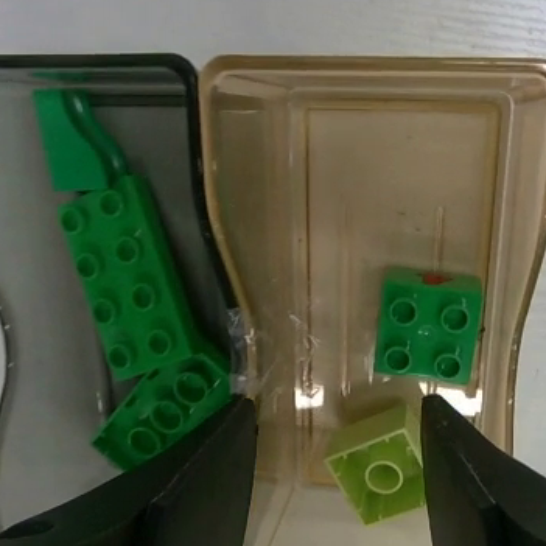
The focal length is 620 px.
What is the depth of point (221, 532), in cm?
11.3
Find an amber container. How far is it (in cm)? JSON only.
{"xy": [357, 185], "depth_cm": 20.5}
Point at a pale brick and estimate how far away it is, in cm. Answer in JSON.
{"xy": [380, 469], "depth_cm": 21.4}
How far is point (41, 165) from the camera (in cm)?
21.7
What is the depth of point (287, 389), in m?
0.233
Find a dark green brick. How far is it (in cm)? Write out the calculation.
Location: (427, 321)
Opposite edges: (423, 379), (435, 272)
Size in the image = √((435 - 423)² + (379 - 272)²) = 108 px
Real size ≈ 3.5 cm
Distance from the camera = focal length × real size / size in the image = 620 × 3.5 / 108 = 20.1 cm
